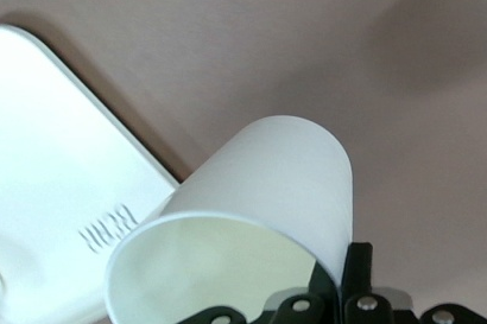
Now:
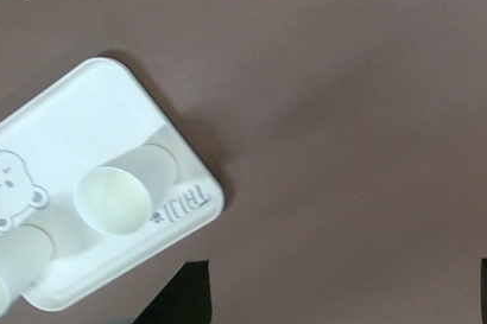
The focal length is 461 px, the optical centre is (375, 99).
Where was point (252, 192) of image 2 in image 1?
hidden
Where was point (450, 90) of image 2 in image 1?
out of view
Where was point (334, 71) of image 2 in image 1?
[388, 48]
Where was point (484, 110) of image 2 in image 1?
out of view
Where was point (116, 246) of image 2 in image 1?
[82, 286]
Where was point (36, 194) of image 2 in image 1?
out of view
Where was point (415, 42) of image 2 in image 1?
out of view
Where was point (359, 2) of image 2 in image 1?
out of view
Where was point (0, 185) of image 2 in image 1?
out of view
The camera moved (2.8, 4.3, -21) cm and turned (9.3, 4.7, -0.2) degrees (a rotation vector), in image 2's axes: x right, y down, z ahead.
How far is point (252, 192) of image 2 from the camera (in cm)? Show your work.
In image 1: hidden, so can't triangulate
Depth by eye ~ 52.6 cm
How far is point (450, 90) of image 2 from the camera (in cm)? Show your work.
In image 1: out of view, so can't triangulate
Depth by eye ~ 48.0 cm
